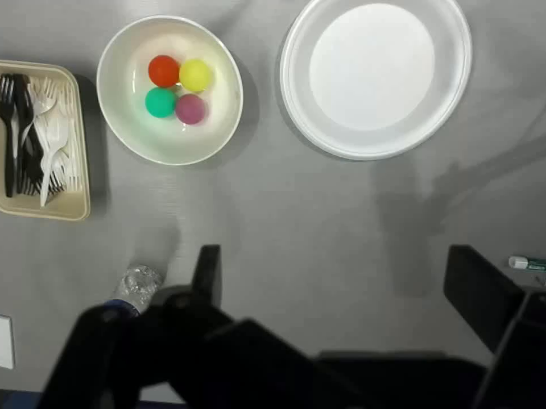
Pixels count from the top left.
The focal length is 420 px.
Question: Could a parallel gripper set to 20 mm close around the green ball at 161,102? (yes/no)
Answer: No

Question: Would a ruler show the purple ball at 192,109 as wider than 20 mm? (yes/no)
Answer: Yes

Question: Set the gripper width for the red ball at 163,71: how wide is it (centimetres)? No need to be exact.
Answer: Looks like 4 cm.

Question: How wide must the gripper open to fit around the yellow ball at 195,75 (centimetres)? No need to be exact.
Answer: Just about 4 cm.

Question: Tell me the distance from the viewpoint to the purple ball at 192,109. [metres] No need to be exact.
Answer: About 0.53 m.

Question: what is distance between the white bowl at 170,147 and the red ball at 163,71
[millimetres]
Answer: About 97 mm, straight-line.

